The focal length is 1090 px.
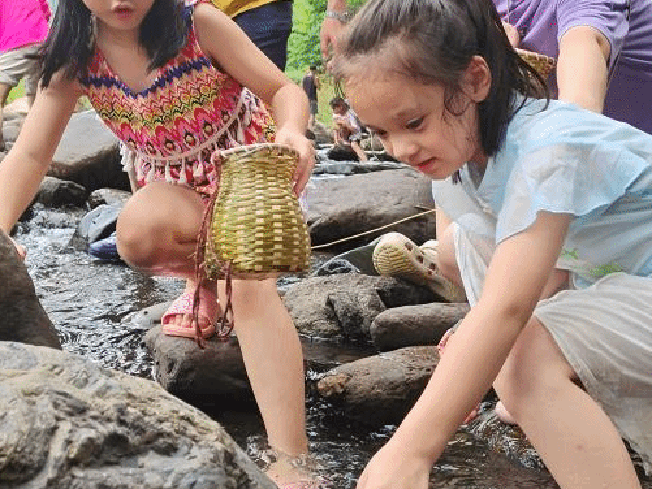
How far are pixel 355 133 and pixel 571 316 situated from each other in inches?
549

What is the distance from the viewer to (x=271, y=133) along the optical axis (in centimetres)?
319

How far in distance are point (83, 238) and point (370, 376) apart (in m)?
3.48

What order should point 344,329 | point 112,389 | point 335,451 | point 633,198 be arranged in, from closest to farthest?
1. point 112,389
2. point 633,198
3. point 335,451
4. point 344,329

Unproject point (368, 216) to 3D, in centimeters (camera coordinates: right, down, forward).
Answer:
(23, -15, 576)

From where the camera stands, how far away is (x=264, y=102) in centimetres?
304

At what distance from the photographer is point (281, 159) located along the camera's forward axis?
235 cm

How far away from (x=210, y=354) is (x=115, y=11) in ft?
3.17

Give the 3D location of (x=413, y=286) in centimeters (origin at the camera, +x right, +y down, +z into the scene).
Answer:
(34, 16, 417)

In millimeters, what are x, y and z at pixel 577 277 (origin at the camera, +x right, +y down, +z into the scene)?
(531, 70, 2284)

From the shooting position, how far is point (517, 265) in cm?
175

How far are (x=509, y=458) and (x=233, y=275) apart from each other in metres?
0.81

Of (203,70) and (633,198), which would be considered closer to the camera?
(633,198)

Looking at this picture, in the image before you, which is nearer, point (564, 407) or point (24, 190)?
point (564, 407)

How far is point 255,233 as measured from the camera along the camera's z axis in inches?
87.9

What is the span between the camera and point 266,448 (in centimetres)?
261

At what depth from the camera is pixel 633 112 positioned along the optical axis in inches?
123

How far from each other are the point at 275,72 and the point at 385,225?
2818mm

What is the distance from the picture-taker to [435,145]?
1.91m

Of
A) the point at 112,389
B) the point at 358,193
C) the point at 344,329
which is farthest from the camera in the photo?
the point at 358,193

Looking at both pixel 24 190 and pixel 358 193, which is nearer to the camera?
pixel 24 190

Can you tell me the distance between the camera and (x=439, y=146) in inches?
75.5

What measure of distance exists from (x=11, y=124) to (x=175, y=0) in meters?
11.8
